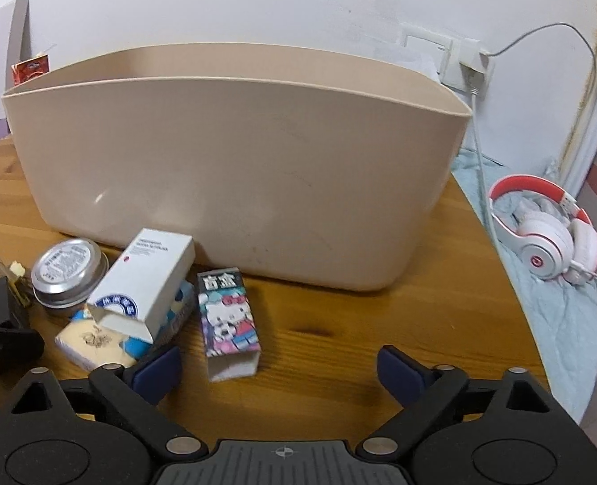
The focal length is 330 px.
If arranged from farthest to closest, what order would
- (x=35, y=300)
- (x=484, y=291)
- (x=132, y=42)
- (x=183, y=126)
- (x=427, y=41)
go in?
(x=132, y=42) → (x=427, y=41) → (x=484, y=291) → (x=35, y=300) → (x=183, y=126)

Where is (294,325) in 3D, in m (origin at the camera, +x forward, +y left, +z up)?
(0.178, 0.002, -0.045)

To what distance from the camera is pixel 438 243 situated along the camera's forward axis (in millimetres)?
259

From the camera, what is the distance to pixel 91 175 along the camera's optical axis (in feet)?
0.520

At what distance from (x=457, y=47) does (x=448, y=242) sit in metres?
0.404

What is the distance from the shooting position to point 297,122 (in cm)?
12.6

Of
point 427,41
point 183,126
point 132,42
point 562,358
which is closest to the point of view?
point 183,126

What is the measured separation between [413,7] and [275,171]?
0.497 meters

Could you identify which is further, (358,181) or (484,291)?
(484,291)

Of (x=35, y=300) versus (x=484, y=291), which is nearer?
(x=35, y=300)

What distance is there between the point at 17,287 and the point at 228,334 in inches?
5.92

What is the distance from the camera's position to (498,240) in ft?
1.268

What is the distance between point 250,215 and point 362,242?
5.7cm

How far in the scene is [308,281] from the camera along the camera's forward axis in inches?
7.60

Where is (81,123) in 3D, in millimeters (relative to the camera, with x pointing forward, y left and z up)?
(134, 107, 63)

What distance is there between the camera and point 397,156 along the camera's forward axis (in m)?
0.131

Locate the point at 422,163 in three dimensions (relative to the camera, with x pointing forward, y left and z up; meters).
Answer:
(0.134, -0.053, 0.034)

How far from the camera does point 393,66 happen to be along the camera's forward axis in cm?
26.8

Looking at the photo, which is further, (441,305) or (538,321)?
(538,321)

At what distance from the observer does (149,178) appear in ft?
0.504

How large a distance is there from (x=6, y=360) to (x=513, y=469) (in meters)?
0.193

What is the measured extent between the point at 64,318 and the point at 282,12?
1.757 ft

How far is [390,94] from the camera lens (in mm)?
279
